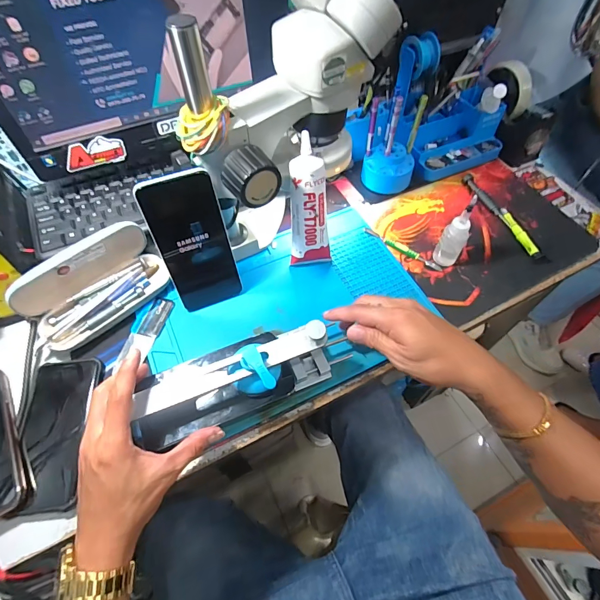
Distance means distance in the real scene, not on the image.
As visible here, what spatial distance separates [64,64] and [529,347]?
4.314 feet

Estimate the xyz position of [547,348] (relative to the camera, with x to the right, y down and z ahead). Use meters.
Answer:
(0.779, 0.153, 1.153)

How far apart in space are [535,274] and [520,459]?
25.7 cm

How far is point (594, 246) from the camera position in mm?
508

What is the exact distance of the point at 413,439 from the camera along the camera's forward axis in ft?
1.785

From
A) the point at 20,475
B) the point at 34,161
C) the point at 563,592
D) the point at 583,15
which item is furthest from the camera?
the point at 563,592

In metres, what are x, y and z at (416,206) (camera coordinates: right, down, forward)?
(0.177, -0.143, 0.557)

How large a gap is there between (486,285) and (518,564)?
0.582m

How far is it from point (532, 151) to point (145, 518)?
714 mm

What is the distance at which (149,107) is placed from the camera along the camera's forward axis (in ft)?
1.442

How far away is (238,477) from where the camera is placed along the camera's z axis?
3.197 ft

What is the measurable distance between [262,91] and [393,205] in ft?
0.874

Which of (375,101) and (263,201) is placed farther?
(375,101)

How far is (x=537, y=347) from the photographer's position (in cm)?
115.5

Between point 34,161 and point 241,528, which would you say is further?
point 241,528

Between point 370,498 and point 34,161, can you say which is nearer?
point 34,161

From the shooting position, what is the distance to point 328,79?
35.3 centimetres

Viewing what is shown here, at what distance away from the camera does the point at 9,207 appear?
42.8cm

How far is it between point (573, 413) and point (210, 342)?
111.7cm

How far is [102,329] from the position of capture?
438 millimetres

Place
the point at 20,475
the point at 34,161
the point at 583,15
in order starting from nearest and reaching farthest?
1. the point at 20,475
2. the point at 34,161
3. the point at 583,15

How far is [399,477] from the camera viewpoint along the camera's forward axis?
19.96 inches

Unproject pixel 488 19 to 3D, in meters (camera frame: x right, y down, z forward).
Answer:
(0.279, -0.416, 0.542)
